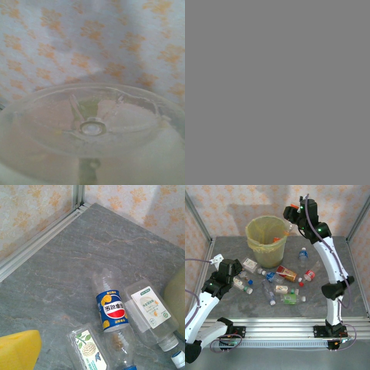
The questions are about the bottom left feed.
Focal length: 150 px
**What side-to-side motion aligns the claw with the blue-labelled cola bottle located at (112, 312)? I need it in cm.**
0.4 centimeters left

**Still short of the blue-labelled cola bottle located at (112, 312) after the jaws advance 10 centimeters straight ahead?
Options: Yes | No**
Yes

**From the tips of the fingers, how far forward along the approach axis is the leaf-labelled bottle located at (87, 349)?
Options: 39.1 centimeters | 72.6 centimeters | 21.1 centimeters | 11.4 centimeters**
11.4 centimeters

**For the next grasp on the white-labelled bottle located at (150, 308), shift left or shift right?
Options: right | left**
right

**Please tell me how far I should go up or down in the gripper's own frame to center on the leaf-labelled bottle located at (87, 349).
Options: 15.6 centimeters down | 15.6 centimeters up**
15.6 centimeters down

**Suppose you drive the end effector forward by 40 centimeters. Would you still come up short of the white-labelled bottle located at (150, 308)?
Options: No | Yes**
No

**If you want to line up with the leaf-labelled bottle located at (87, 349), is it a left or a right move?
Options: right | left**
left

